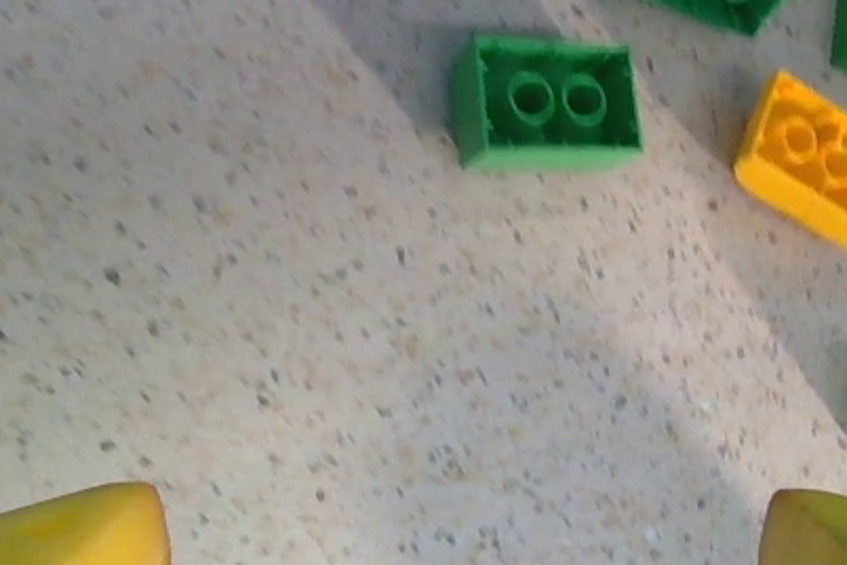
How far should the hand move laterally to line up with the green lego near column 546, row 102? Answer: For the green lego near column 546, row 102: 2.2cm right.
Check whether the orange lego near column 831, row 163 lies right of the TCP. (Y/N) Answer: Y
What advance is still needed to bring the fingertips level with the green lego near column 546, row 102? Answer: Looks like 14.8cm.
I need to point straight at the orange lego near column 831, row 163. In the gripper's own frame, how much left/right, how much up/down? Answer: Move 11.6cm right and 2.6cm down.
